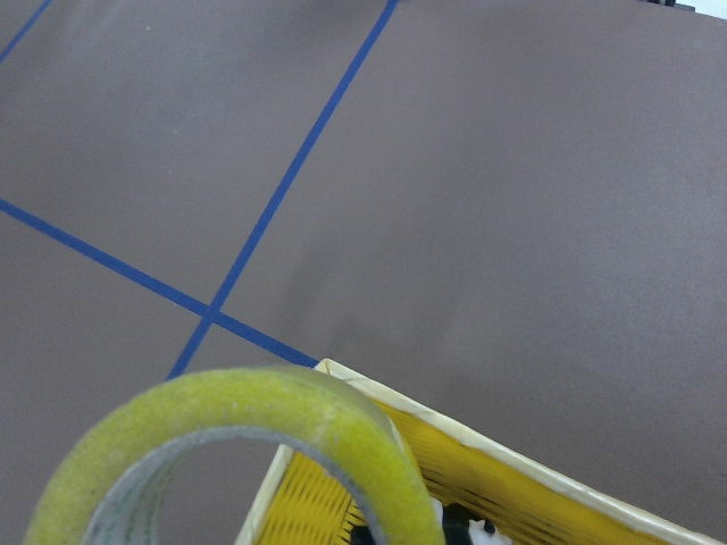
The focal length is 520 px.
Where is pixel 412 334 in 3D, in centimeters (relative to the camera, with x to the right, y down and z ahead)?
(3.6, 4.7, 38.3)

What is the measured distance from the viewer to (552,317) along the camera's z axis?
0.37 m

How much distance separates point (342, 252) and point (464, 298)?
10.2 cm

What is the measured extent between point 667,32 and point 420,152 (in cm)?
22.9

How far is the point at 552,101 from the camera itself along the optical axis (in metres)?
0.43

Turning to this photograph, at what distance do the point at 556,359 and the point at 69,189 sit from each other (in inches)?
17.86

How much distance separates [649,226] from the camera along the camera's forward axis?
0.38 metres

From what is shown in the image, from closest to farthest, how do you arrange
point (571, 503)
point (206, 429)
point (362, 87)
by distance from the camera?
point (206, 429)
point (571, 503)
point (362, 87)

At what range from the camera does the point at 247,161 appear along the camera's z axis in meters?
0.47

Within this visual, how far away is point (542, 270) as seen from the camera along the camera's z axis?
1.252 ft

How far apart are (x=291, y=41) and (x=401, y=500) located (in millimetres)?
479

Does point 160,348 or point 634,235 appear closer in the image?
point 634,235

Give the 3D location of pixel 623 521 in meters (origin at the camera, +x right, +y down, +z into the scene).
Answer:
(0.127, 0.124, 0.257)

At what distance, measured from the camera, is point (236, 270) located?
0.43m

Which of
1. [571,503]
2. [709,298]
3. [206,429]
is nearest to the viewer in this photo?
[206,429]

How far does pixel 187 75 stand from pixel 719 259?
1.601 feet

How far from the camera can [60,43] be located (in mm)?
576

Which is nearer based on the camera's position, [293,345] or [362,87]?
[293,345]

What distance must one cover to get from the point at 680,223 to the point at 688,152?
0.06 metres

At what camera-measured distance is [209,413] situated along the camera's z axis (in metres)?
0.14

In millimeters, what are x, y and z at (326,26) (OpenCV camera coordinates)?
(-36, -238, 510)

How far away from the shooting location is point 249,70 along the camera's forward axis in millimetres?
508

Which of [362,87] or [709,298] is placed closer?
[709,298]
